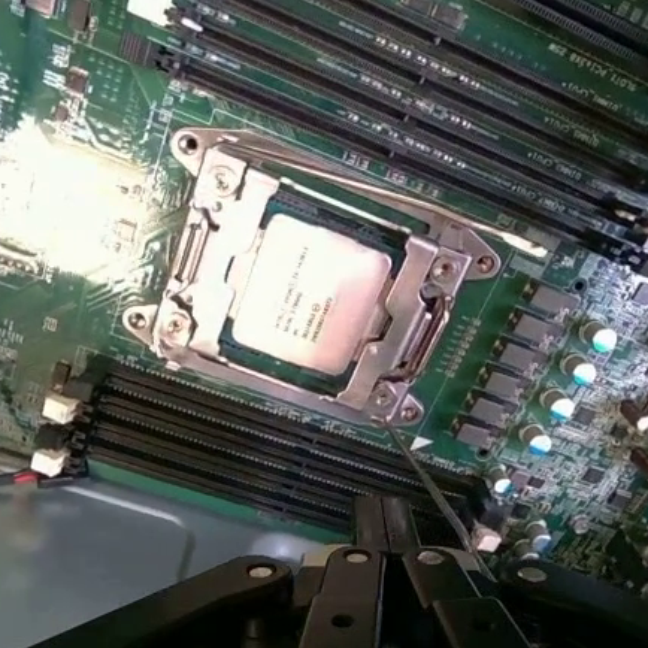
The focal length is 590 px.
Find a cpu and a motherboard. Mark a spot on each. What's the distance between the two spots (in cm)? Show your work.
Cpu: pixel (305, 297), depth ≈ 17.5 cm
Motherboard: pixel (9, 81), depth ≈ 15.6 cm
Offset in the image plane ≈ 9.7 cm
Depth offset = 17.5 - 15.6 = 1.9 cm
Distance = √(offset in the image plane² + depth offset²) = √(9.7² + 1.9²) = 9.9 cm
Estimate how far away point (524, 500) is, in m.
0.219
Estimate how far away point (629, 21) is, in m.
0.147
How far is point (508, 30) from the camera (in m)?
0.155
